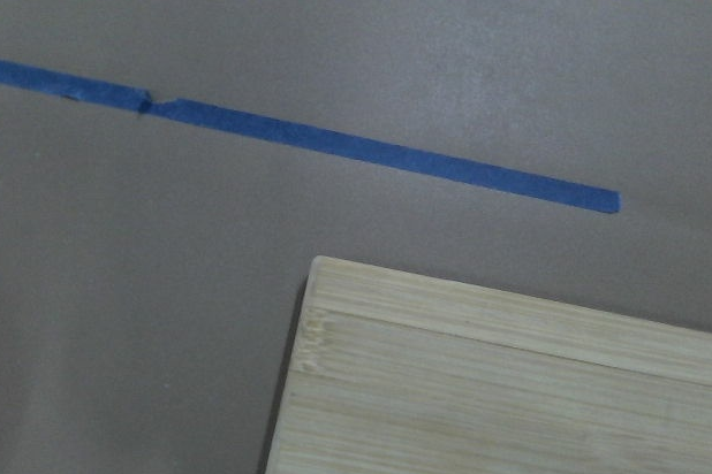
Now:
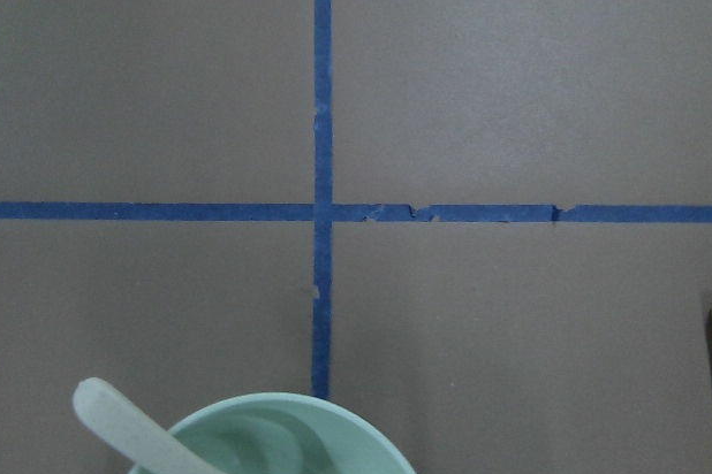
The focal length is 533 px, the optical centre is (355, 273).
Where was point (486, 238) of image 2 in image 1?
[41, 115]
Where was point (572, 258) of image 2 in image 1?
[147, 164]
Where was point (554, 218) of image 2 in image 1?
[143, 108]
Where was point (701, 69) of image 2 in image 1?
out of view
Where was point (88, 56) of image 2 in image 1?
out of view
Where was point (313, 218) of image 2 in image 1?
out of view
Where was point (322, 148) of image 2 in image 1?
out of view
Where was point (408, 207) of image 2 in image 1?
out of view
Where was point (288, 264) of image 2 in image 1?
out of view
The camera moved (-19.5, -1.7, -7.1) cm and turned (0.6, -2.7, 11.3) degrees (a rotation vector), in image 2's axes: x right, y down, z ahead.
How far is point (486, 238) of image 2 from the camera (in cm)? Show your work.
Match in image 1: (41, 115)
Lens distortion: small
Corrected for the turn = (41, 115) rotated by (-0.6, 2.7, -11.3) degrees = (51, 185)
Disparity in x = 51 - 486 = -435 px
Pixels from centre = 51 - 355 = -304 px
Depth = (focal length * move right - pixels from centre * move ahead) / disparity = (533 * (-19.5) - (-304) * (-7.1)) / (-435) = (-10393.5 - 2158.4) / (-435) = -12551.9 / (-435) = 28.9 cm
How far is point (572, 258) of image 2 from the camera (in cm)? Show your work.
Match in image 1: (147, 164)
Lens distortion: small
Corrected for the turn = (147, 164) rotated by (-0.6, 2.7, -11.3) degrees = (159, 211)
Disparity in x = 159 - 572 = -413 px
Pixels from centre = 159 - 355 = -196 px
Depth = (focal length * move right - pixels from centre * move ahead) / disparity = (533 * (-19.5) - (-196) * (-7.1)) / (-413) = (-10393.5 - 1391.6) / (-413) = -11785.1 / (-413) = 28.5 cm
